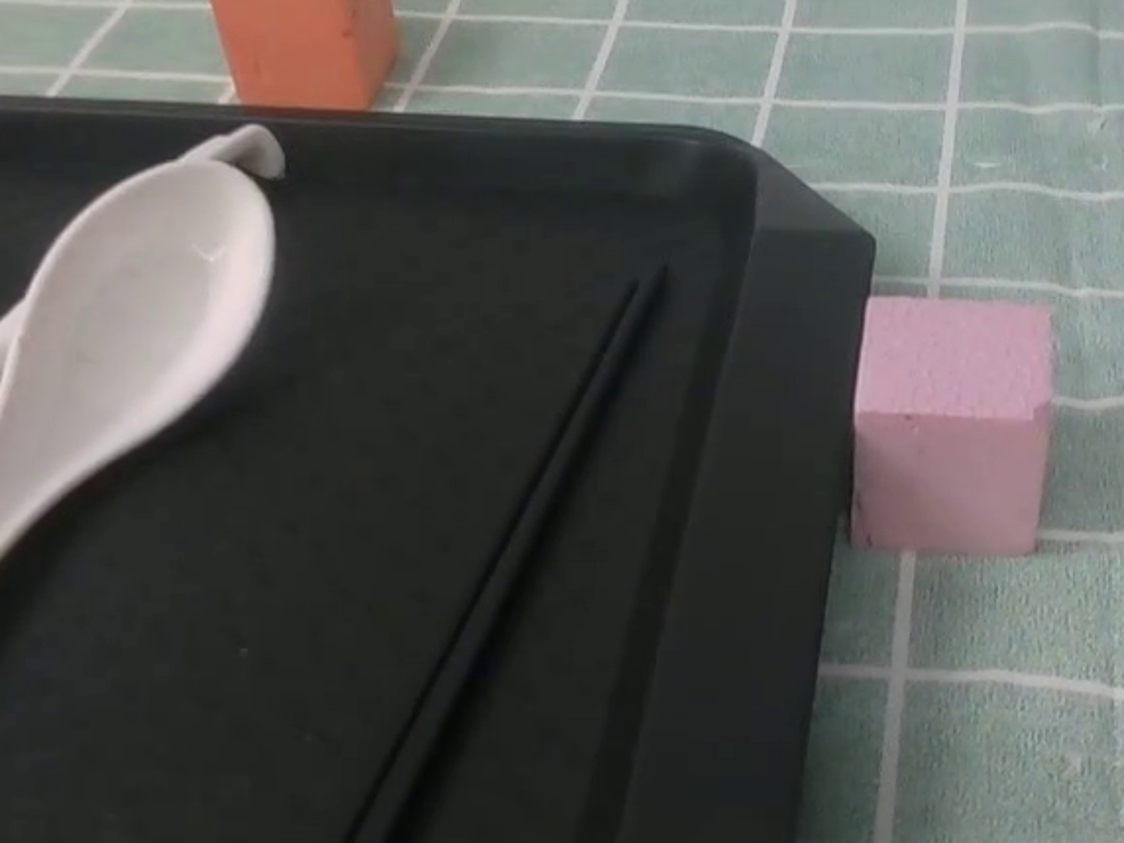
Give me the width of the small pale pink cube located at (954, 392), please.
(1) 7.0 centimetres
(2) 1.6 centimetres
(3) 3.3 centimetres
(3)

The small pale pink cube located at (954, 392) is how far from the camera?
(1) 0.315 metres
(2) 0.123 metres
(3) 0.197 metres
(1)

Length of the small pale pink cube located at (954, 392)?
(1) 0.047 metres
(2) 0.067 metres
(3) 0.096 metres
(1)

